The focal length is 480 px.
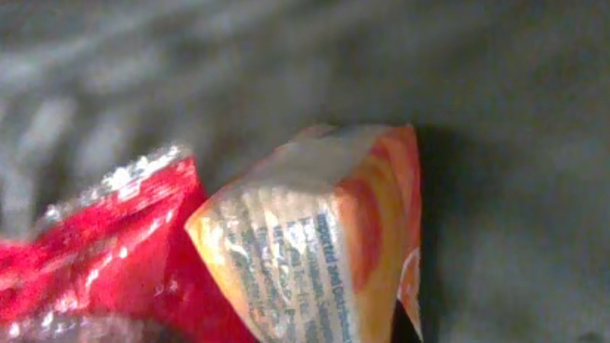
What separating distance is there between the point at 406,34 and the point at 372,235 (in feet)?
0.18

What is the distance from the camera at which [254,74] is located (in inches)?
4.67

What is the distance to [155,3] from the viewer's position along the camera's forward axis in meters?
0.12

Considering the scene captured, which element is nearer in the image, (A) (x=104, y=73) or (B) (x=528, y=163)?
(B) (x=528, y=163)

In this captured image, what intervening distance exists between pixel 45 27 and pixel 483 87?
106 millimetres

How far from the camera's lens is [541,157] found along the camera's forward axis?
10.5 centimetres

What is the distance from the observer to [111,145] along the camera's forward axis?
0.436ft

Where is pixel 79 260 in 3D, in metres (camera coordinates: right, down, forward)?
(-0.051, 0.020, 0.113)

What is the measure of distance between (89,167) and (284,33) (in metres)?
0.07

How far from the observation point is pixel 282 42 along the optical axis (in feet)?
0.38

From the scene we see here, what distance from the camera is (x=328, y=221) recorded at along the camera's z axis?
0.06 metres

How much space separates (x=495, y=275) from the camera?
11.4cm

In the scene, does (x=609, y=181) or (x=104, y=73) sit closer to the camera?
(x=609, y=181)

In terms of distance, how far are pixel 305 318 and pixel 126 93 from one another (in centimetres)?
8.6

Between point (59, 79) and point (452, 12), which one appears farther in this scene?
point (59, 79)

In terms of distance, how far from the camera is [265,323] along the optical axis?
0.07 m

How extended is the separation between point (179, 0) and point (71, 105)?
0.140 feet

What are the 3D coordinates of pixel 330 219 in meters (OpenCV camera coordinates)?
(0.003, 0.006, 0.064)

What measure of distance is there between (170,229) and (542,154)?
8.5 centimetres

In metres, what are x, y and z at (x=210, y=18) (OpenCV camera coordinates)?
(-0.023, -0.037, 0.117)

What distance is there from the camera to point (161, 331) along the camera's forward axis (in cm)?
10.7
